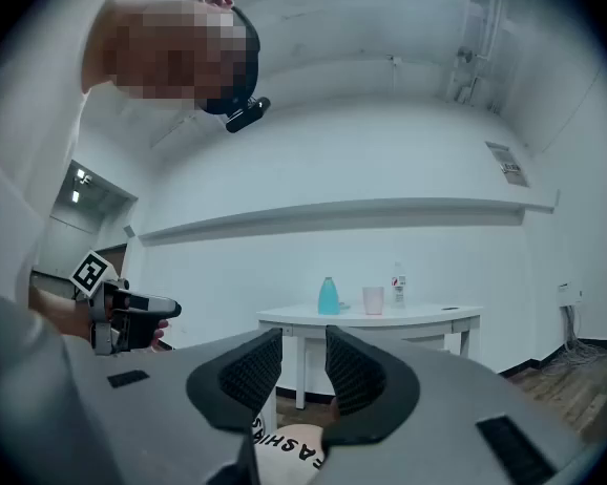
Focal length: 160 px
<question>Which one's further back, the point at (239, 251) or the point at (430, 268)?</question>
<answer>The point at (239, 251)</answer>
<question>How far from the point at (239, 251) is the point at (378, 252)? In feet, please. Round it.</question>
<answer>Around 4 feet</answer>
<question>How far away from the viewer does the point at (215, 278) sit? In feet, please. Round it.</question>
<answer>Around 5 feet</answer>
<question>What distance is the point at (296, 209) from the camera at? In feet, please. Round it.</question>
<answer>Around 4 feet</answer>
